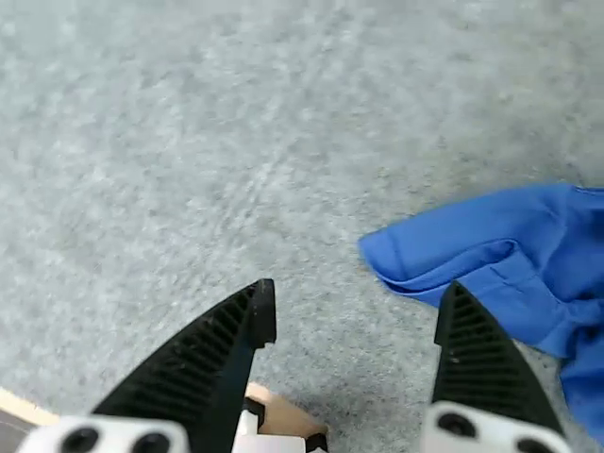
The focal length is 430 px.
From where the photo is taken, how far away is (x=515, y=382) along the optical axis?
8.6 cm

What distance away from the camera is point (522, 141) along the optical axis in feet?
0.710

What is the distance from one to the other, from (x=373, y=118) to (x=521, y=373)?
14.9 cm

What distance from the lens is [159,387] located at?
0.287 feet

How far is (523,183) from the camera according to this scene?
0.224m

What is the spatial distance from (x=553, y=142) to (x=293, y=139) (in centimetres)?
13.1

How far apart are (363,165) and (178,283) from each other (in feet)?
0.398

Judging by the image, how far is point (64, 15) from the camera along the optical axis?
19.8 centimetres

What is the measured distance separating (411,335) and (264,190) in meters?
0.123

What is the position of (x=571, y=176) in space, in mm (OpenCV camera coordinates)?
(146, -23, 223)

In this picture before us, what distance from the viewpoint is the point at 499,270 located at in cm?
23.3

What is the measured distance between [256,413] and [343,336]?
0.075 meters

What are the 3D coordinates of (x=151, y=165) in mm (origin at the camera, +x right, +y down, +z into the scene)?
(-71, -29, 220)

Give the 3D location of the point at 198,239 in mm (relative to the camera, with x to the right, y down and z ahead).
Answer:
(-50, 10, 233)

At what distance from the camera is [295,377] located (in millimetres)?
263

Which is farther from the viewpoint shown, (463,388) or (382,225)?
(382,225)

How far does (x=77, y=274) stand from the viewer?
241 mm

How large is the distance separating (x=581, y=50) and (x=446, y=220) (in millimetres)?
101

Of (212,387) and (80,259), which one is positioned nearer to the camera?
(212,387)

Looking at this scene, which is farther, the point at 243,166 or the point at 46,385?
the point at 46,385

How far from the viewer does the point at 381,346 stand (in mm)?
256

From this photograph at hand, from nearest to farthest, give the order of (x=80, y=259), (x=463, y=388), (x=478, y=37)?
(x=463, y=388)
(x=478, y=37)
(x=80, y=259)

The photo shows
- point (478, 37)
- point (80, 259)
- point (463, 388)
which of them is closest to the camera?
point (463, 388)
